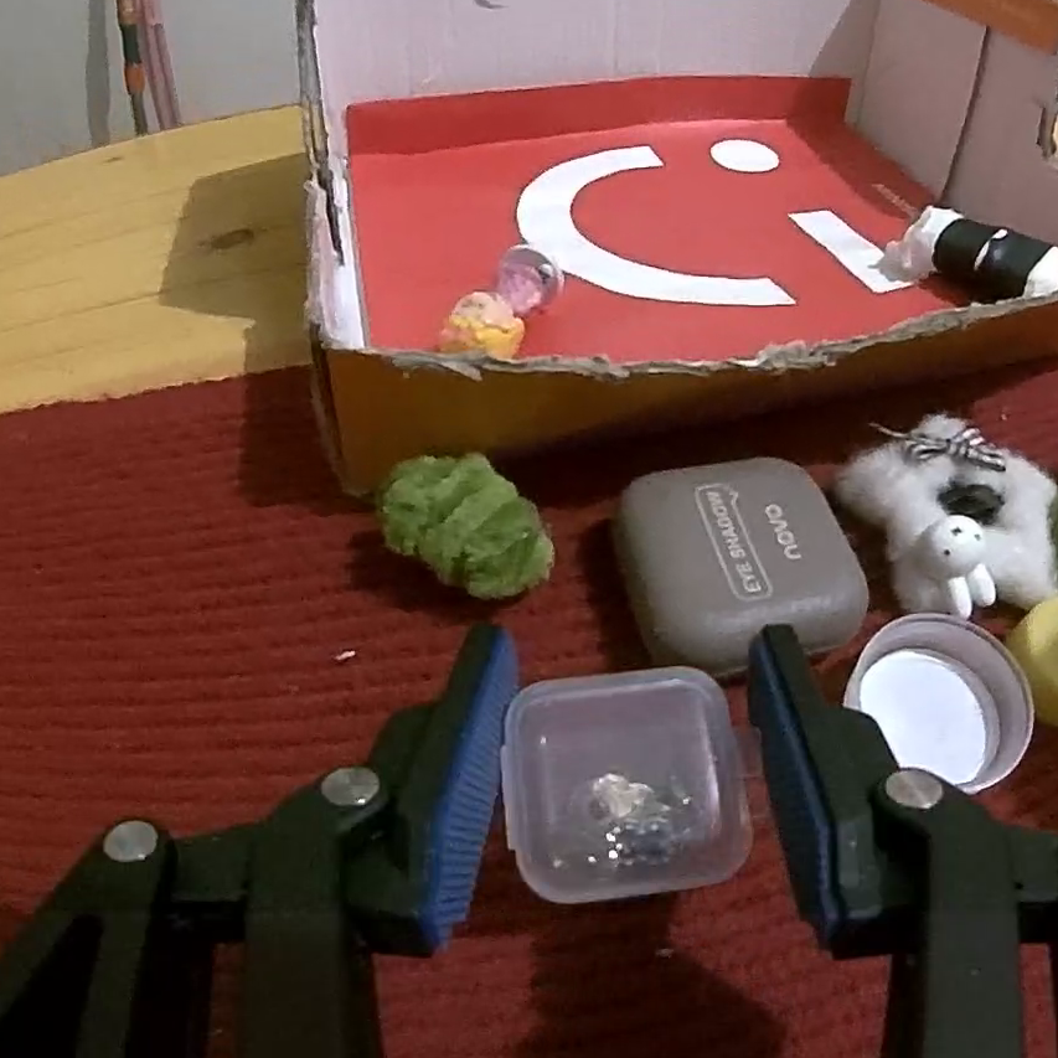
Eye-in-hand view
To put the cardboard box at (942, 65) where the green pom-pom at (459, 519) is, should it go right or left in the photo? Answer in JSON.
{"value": "left"}
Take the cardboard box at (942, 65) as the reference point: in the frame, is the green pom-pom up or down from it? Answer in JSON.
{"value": "down"}
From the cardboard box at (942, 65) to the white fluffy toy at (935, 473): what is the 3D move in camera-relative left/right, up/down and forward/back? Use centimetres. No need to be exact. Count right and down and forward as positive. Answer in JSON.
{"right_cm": -7, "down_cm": 19, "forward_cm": -12}
